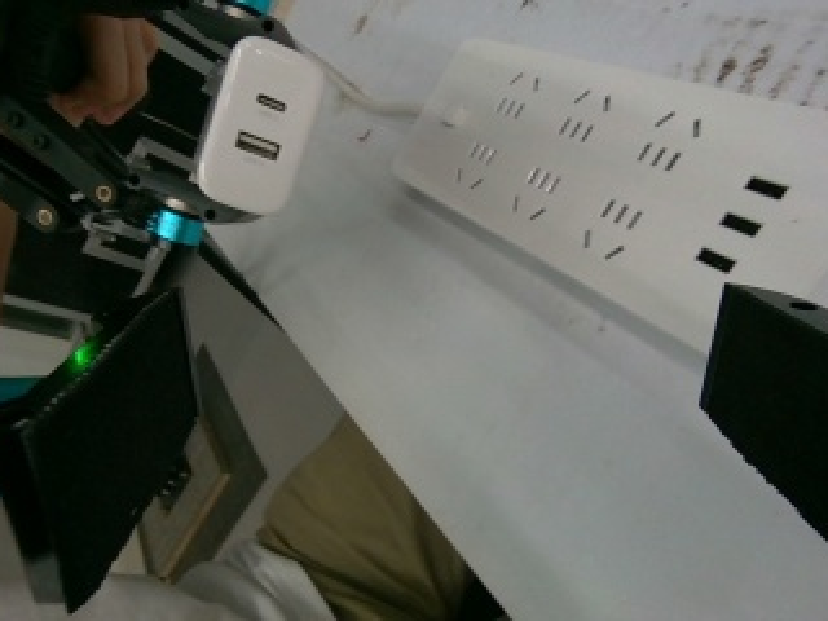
To approach the charger from the side away from the power strip, do I come in from the left or right, in the camera view? left
Which way, right or left, should the robot turn its wrist to bring the power strip to the middle of the picture? right
If a printed copy of the photo were rotated by 180 degrees once, where would the charger be, left or right? right
Two boxes are each made to snugly fit one item, the charger or the power strip. Which box is made for the power strip, the bigger box or the smaller box? the bigger box
